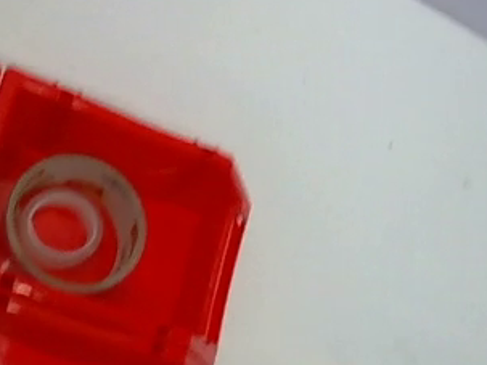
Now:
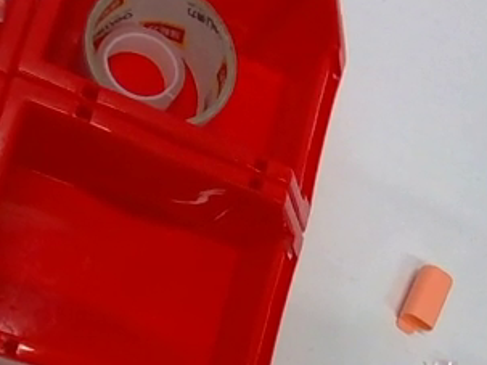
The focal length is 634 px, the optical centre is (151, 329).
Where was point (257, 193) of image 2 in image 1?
[159, 358]
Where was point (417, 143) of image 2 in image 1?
[322, 267]
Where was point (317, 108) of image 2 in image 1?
[222, 257]
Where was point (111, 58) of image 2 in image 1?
[36, 216]
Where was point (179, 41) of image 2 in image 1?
[98, 197]
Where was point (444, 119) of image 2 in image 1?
[347, 243]
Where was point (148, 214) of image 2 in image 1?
[71, 356]
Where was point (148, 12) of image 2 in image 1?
[70, 175]
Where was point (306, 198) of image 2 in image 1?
[211, 342]
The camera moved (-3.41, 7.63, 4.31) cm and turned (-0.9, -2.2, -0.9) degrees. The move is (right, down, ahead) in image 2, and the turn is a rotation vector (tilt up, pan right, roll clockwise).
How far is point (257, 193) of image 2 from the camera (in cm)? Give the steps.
Same point in image 1: (159, 358)
Lens distortion: small
Without the rotation = (159, 358) rotated by (0.9, 2.2, 0.9) degrees = (183, 348)
Shift in y = 348 − 193 = 155 px
Pixels from centre = 348 − 329 = 19 px
Depth = (focal length × move down − pixels from centre × move ahead) / shift = (634 × 7.63 − 19 × 4.31) / 155 = (4837.42 − 81.89) / 155 = 4755.53 / 155 = 30.7 cm
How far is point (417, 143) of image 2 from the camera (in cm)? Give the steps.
Same point in image 1: (322, 267)
Lens distortion: small
Without the rotation = (322, 267) rotated by (0.9, 2.2, 0.9) degrees = (350, 259)
Shift in y = 259 − 143 = 116 px
Pixels from centre = 259 − 329 = -70 px
Depth = (focal length × move down − pixels from centre × move ahead) / shift = (634 × 7.63 − (-70) × 4.31) / 116 = (4837.42 − (-301.7)) / 116 = 5139.12 / 116 = 44.3 cm
